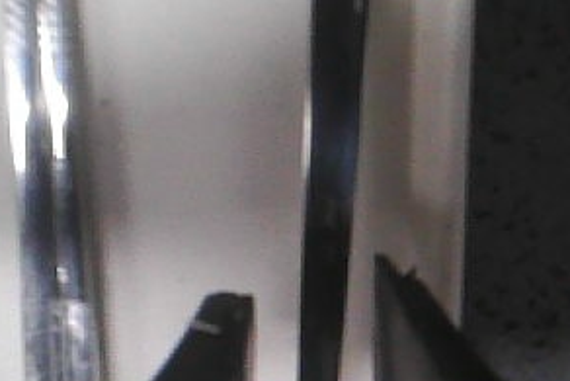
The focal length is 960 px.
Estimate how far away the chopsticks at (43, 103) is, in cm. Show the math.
Real span ≈ 1.1 cm
Opposite edges: (6, 106), (84, 101)
Span in the image = √((84 − 6)² + (106 − 101)²) = 78 px
Distance = focal length × real span / span in the image = 960 × 1.1 / 78 = 13.5 cm
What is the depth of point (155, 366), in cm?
14.7
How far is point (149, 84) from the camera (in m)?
0.134
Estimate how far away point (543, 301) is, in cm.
14.4
